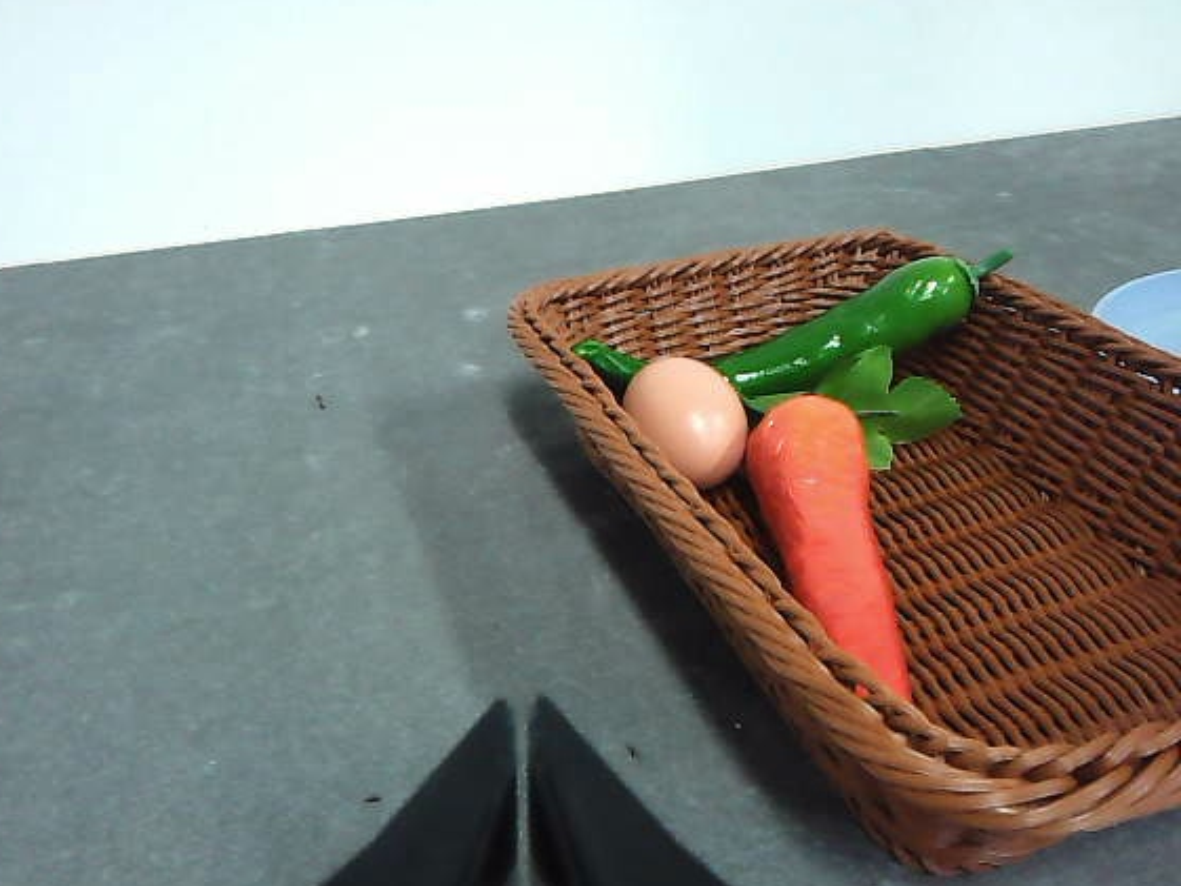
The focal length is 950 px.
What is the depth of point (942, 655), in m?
0.28
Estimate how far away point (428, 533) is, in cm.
37.3
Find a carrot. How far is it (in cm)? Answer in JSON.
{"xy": [809, 451], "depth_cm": 31.2}
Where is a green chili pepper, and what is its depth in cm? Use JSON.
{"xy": [925, 295], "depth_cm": 38.4}
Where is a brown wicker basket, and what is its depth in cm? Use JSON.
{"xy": [1028, 525], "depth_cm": 33.5}
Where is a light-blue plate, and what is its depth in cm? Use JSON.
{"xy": [1142, 306], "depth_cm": 44.8}
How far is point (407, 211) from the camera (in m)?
0.72
